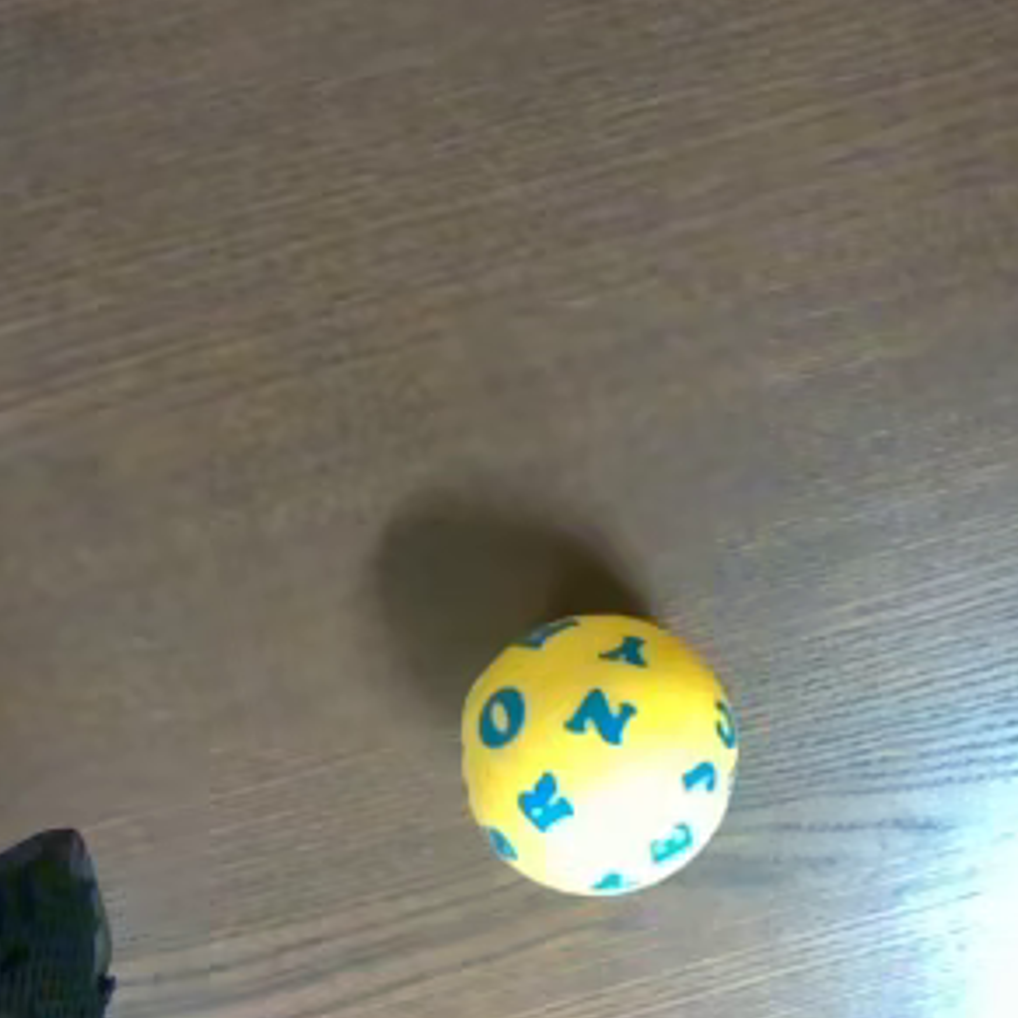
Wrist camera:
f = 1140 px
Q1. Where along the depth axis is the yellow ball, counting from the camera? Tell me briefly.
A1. Estimated at 24.7 cm.

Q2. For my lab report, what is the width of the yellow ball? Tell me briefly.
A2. I'd say 6.2 cm.

